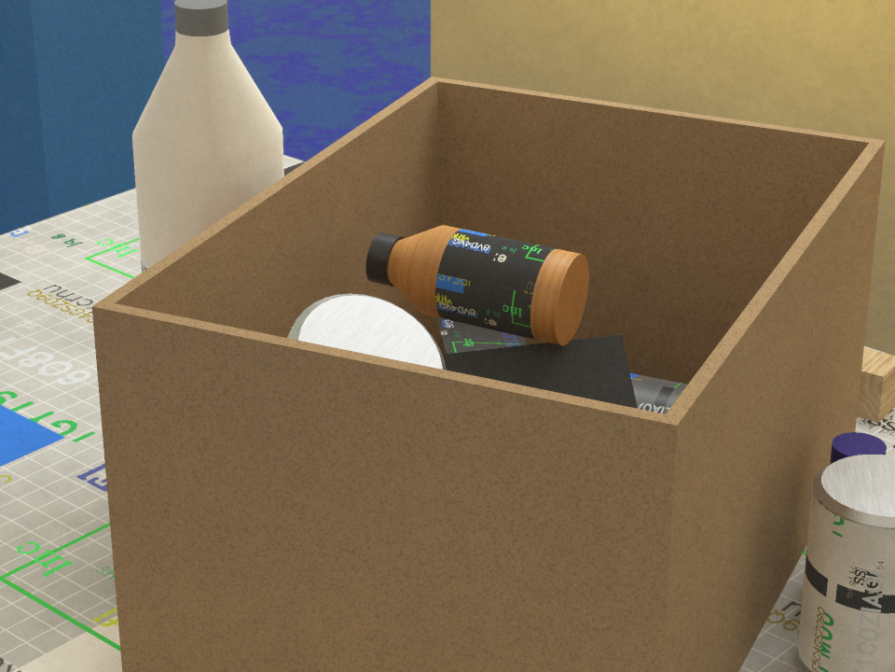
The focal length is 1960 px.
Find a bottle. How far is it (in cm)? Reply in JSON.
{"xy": [485, 281], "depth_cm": 110.1}
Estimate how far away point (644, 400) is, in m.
1.187
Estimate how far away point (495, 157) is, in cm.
128.4
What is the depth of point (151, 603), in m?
1.022
